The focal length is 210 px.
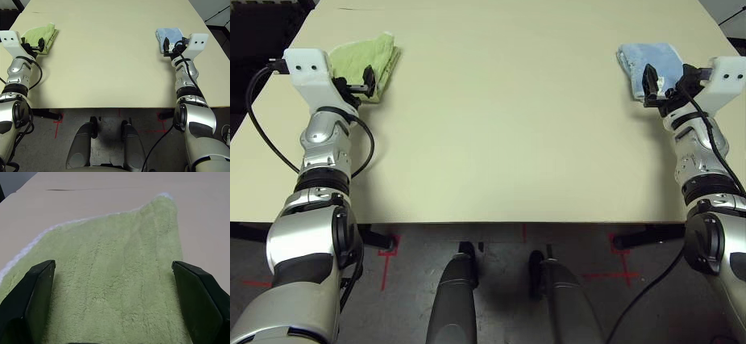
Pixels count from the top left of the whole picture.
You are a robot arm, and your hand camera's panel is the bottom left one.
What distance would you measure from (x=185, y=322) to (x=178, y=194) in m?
0.212

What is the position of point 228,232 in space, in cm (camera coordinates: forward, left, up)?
(21.3, -10.9, 2.5)

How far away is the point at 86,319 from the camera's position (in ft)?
0.400

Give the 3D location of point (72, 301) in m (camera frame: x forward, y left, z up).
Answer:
(0.130, 0.027, -0.027)

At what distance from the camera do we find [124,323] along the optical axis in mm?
121

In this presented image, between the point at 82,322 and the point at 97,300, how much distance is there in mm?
16

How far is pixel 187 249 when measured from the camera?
197mm

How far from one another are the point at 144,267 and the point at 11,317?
0.307 ft

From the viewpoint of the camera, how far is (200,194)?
0.911 feet

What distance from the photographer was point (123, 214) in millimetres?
209

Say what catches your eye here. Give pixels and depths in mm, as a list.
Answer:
- towel (111, 282): 137 mm

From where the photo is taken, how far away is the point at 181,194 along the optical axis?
0.279 m

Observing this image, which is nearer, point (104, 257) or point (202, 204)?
point (104, 257)

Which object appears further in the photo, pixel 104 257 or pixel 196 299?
pixel 104 257

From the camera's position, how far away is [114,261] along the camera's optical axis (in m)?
0.152

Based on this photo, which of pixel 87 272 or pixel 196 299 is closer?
pixel 196 299

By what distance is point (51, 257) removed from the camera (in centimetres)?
16.4

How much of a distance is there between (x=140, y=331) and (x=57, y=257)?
84 millimetres
